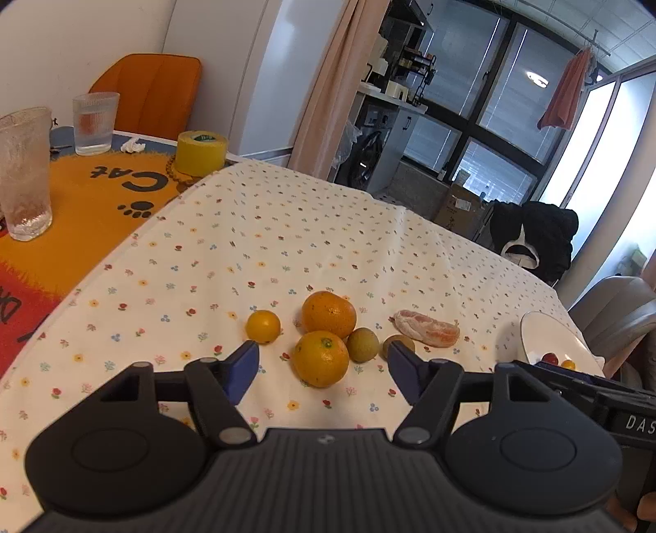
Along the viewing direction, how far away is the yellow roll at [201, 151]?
38.6 centimetres
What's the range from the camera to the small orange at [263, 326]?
21.5 centimetres
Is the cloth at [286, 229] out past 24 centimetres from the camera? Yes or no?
Yes
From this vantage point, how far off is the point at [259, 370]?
20.5 centimetres
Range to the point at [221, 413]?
6.7 centimetres
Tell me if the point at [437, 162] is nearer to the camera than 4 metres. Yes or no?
Yes
